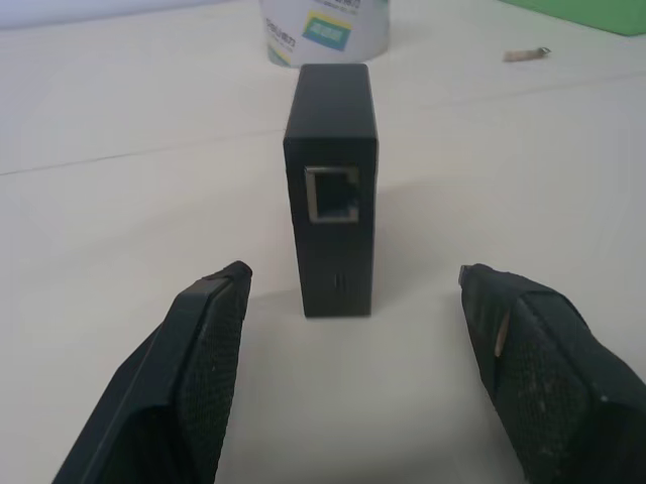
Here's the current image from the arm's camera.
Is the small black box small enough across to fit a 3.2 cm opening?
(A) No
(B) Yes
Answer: B
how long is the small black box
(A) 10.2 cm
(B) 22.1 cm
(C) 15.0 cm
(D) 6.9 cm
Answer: D
